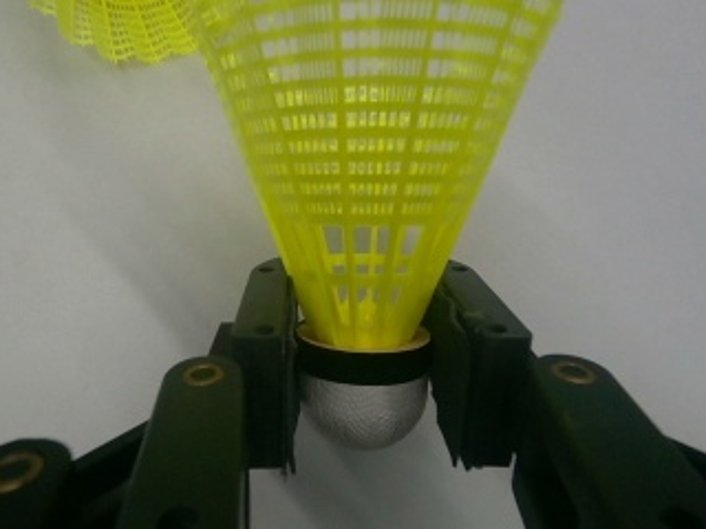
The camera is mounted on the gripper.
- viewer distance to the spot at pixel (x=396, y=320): 8.4 cm.
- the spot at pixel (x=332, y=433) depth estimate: 8.5 cm.
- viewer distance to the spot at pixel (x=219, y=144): 13.5 cm.
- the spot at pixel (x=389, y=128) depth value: 6.7 cm.
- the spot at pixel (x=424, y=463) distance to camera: 11.4 cm.
